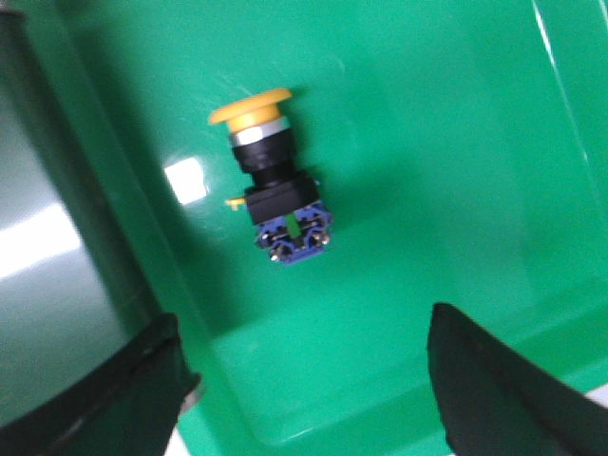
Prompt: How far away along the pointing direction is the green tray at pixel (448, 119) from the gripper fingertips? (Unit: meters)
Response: around 0.150 m

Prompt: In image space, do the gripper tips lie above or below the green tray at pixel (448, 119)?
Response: below

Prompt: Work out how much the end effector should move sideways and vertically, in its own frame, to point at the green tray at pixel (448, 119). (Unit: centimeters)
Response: 7.3 cm to the right; 3.3 cm up

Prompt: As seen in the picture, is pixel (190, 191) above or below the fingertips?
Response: above

